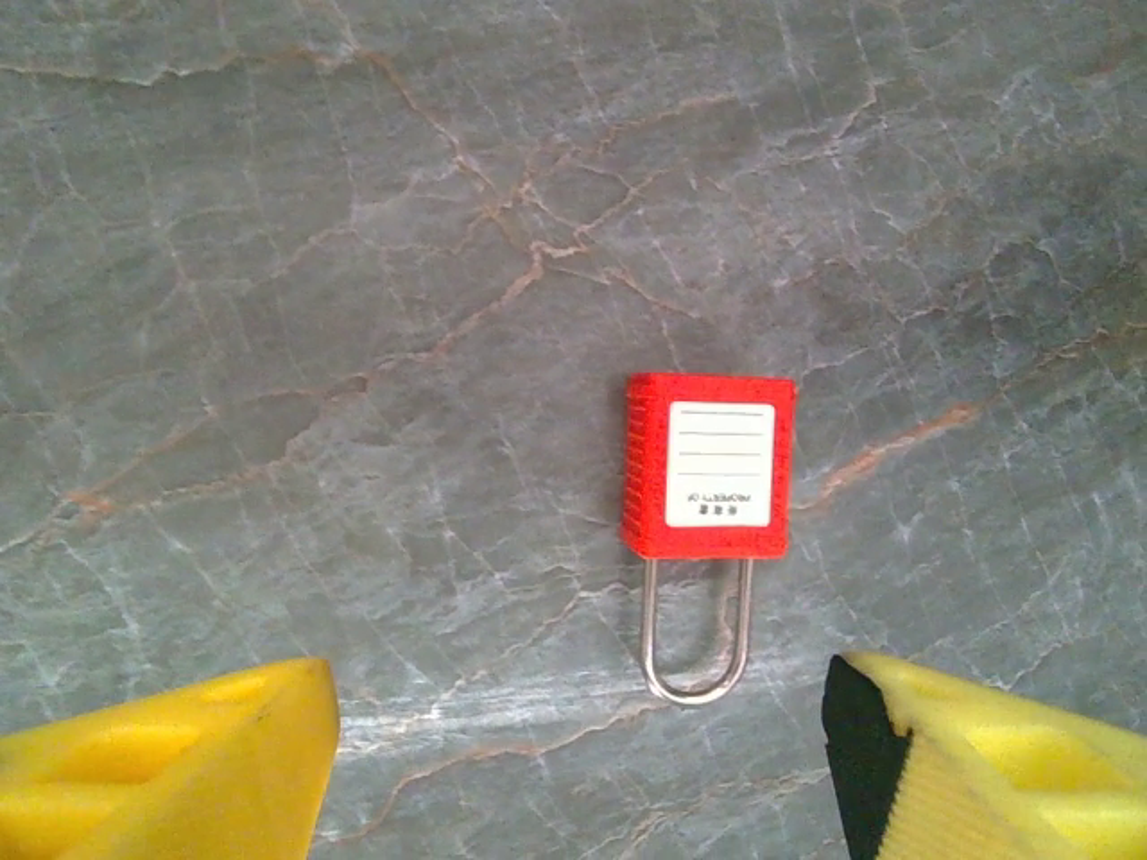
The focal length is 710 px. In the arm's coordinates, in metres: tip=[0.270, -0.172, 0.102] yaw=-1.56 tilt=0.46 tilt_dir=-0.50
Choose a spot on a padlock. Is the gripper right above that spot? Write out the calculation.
Padlock: at (708, 466)
Spot straight below the gripper: (494, 550)
Offset right in the image ≈ 0.050 m
Offset up in the image ≈ 0.021 m
Image right, in the arm's axes = (cos(yaw), sin(yaw)) = (cos(-1.56), sin(-1.56)) = (0.011, -1.000)
Image up, in the arm's axes = (-sin(yaw), cos(yaw)) = (1.000, 0.011)
Move = offset right · image right + offset up · image up = 0.050 · (0.011, -1.000) + 0.021 · (1.000, 0.011) = (0.022, -0.050) m
Target = tip + move = (0.270, -0.172) + (0.022, -0.050) = (0.292, -0.222) m
Distance to move = √(0.022² + (-0.050)²) = 0.055 m
Lined up (within 0.02 m)? 0.055 ≥ 0.02, so no
